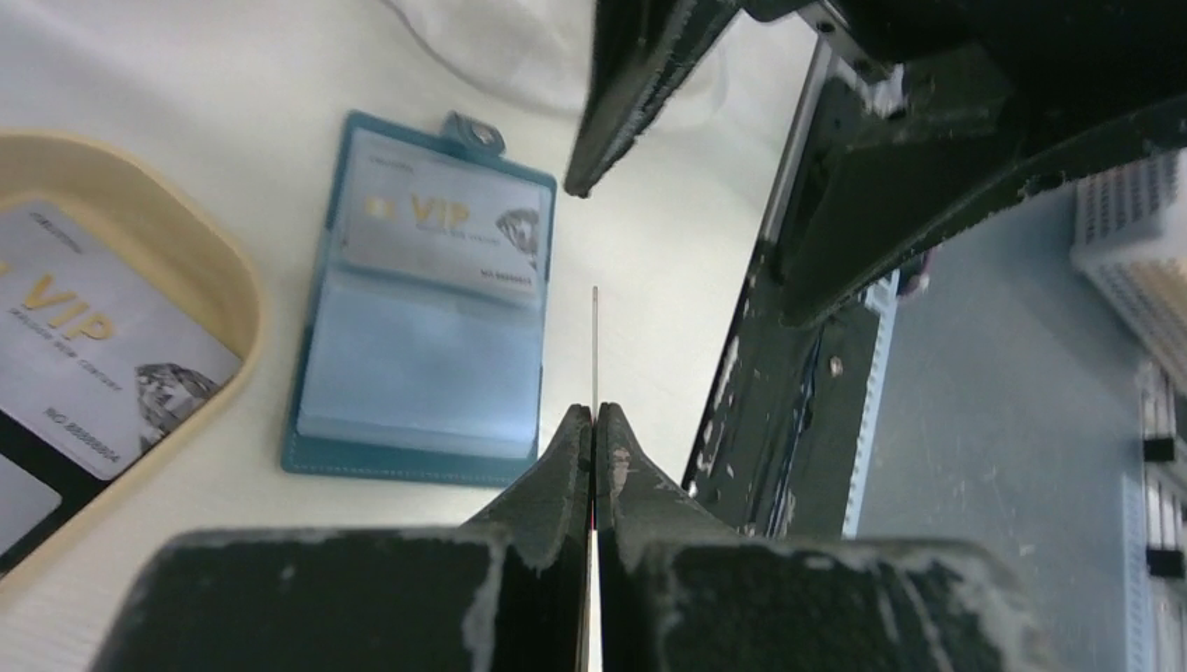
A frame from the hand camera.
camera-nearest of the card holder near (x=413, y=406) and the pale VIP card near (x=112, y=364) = pale VIP card
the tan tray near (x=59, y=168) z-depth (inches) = 7.6
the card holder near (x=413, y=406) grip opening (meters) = 0.100
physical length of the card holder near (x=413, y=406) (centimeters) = 15.6
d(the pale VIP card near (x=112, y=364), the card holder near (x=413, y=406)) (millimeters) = 100
